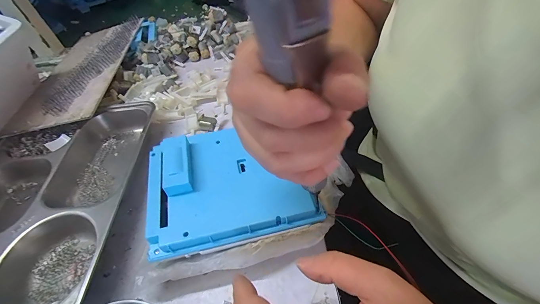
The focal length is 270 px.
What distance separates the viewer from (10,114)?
1.345 feet

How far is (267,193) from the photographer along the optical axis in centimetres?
25.6

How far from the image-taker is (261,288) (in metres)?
0.254

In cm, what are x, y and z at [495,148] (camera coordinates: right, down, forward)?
(13.5, -0.2, 16.0)

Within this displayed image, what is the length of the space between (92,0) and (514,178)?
3.043ft

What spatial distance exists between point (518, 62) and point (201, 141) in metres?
0.261

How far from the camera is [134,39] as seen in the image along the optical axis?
19.71 inches

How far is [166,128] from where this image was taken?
41.2 cm

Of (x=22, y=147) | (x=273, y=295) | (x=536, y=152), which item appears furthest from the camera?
(x=22, y=147)

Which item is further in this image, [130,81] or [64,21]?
[64,21]

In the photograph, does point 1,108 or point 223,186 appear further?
point 1,108

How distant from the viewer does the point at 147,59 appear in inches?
18.73

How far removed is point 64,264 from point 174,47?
38.9cm

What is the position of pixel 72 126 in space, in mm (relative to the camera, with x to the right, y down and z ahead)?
(-280, -36, 378)

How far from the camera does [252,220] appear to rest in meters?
0.238

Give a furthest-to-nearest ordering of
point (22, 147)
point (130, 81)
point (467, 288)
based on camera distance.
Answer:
point (130, 81) → point (22, 147) → point (467, 288)

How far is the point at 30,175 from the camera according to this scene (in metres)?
0.362

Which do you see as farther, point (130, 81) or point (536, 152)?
point (130, 81)

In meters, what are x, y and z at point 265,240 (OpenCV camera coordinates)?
(-0.004, 0.080, 0.240)

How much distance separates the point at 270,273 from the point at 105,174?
10.21 inches

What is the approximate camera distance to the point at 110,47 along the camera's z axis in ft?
1.577

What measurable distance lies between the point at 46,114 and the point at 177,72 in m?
0.210

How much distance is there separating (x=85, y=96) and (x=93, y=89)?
17 mm
